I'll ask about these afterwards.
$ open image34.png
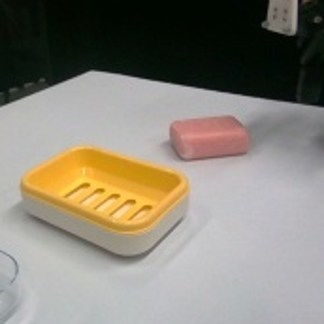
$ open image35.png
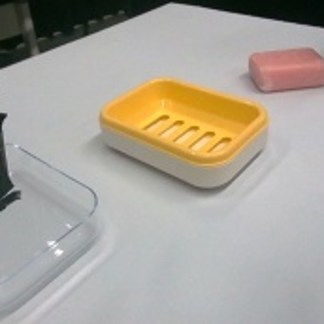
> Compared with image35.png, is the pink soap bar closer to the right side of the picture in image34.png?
no
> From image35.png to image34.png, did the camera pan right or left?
right
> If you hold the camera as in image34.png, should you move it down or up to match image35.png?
down
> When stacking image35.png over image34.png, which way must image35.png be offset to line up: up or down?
down
